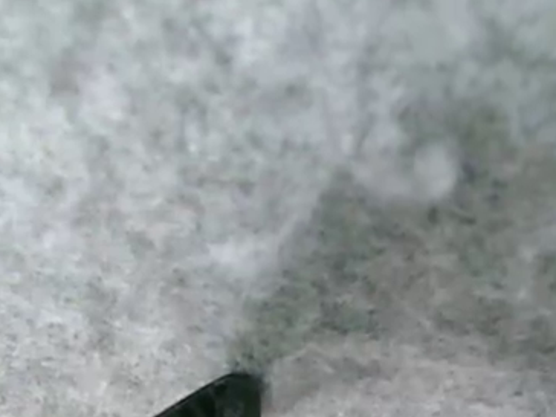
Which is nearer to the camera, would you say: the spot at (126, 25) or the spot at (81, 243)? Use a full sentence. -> Comparing how far the spot at (126, 25) and the spot at (81, 243) are from the camera, the nearer is the spot at (126, 25).
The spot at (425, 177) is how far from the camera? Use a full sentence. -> Relative to the camera, the spot at (425, 177) sits at a depth of 0.084 meters.
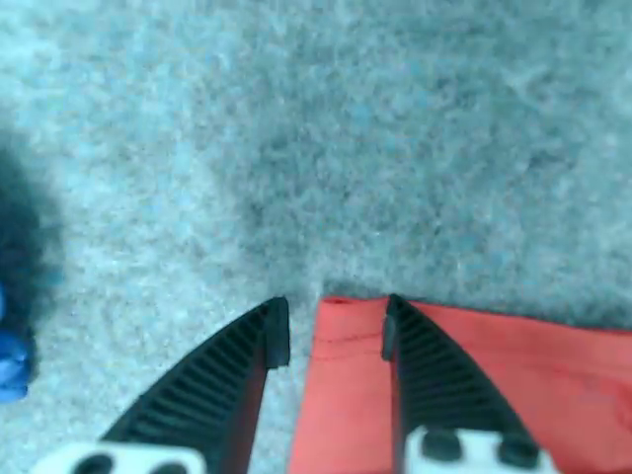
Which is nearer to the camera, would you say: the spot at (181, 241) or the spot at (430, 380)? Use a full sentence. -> Comparing how far the spot at (181, 241) and the spot at (430, 380) are from the camera, the nearer is the spot at (430, 380).
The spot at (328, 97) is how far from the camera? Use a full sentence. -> Relative to the camera, the spot at (328, 97) sits at a depth of 0.129 meters.
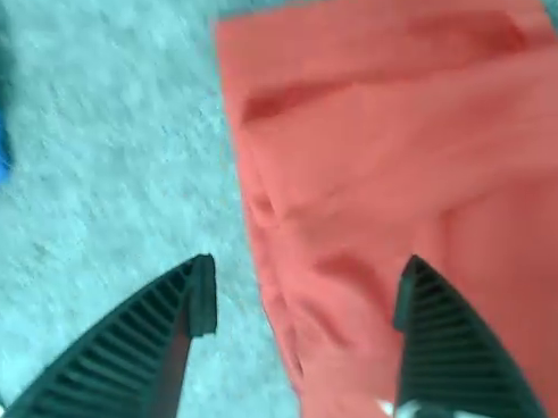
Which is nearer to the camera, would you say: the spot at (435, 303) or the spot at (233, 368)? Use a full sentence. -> Comparing how far the spot at (435, 303) and the spot at (233, 368) are from the camera, the nearer is the spot at (435, 303).
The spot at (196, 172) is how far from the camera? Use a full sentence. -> Relative to the camera, the spot at (196, 172) sits at a depth of 0.217 meters.
